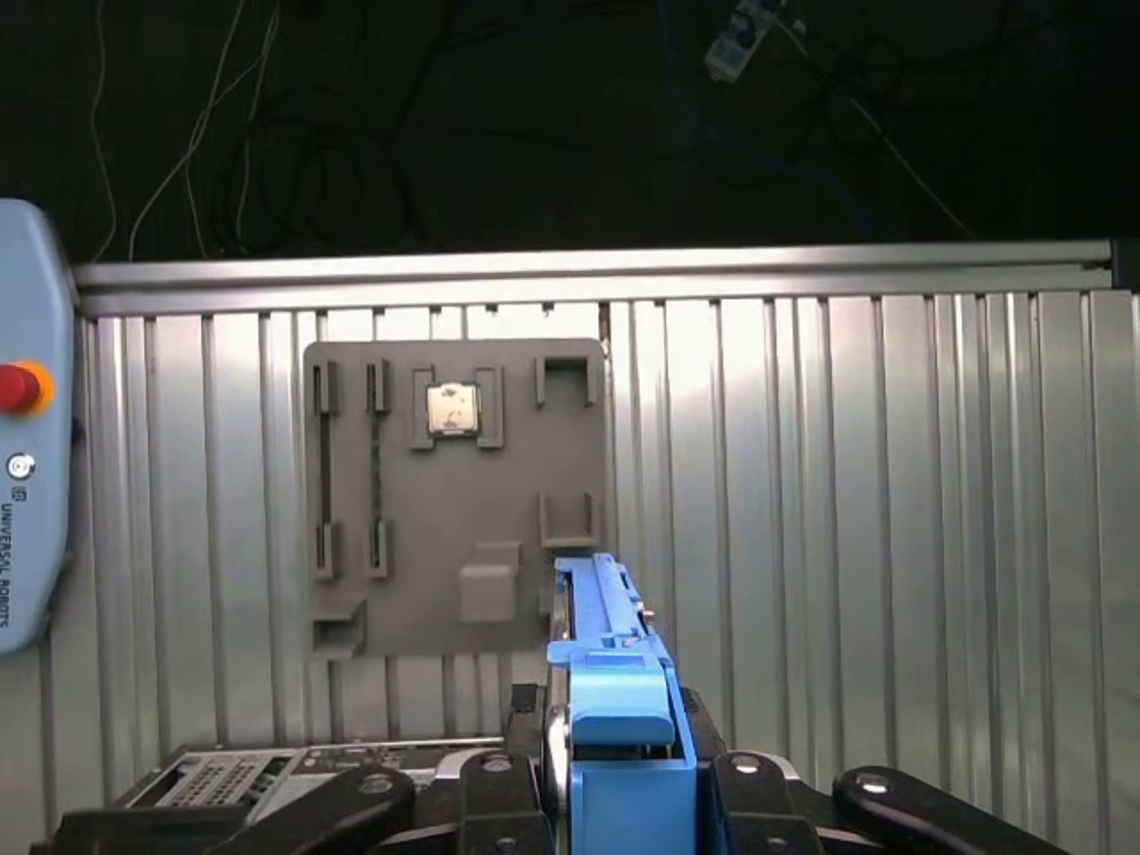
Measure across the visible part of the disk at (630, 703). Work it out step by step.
Physical size ~ 2.5 cm
Opposite edges: (547, 703), (683, 703)
Size in pixels = 683 - 547 = 136 px
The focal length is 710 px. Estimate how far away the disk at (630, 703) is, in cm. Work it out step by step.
Depth = focal length * physical size / size in pixels = 710 * 2.5 / 136 = 13.1 cm
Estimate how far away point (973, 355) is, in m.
0.509
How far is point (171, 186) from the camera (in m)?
1.289
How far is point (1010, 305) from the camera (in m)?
0.511
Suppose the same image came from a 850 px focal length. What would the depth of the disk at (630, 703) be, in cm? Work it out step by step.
Depth = focal length * physical size / size in pixels = 850 * 2.5 / 136 = 15.6 cm
